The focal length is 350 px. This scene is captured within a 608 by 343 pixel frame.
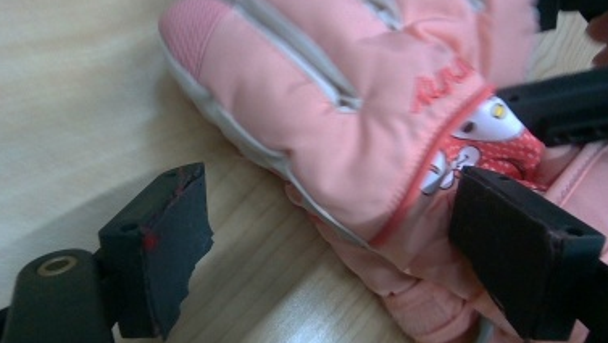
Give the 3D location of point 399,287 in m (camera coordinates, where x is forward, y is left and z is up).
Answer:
(0.118, -0.032, -0.039)

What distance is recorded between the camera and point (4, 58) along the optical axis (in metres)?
0.110

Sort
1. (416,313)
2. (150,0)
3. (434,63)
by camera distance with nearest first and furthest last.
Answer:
(434,63), (416,313), (150,0)

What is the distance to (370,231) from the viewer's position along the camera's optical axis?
0.098 m

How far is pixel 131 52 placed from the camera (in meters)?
0.128

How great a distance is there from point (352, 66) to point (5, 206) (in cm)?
10.5

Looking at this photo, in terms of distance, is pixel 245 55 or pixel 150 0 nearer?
pixel 245 55

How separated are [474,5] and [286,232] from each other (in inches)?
3.83

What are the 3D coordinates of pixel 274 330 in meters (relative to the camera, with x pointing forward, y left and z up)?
(0.114, 0.010, -0.053)

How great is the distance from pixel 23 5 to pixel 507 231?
0.528 feet

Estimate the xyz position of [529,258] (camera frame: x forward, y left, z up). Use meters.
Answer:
(0.067, -0.043, -0.017)

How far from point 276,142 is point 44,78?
8.1cm

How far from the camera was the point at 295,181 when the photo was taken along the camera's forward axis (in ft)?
0.331

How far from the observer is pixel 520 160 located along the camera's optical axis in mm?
94

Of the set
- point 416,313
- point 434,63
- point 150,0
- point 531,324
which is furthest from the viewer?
point 150,0

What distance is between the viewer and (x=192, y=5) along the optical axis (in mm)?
104

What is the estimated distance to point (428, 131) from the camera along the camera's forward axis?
93 millimetres

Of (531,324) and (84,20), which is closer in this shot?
(531,324)

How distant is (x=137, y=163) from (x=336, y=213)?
0.223 ft

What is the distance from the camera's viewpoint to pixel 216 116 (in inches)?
4.20

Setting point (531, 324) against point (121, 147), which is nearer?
point (531, 324)

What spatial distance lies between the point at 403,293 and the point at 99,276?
9.4cm

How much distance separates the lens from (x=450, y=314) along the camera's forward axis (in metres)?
0.108
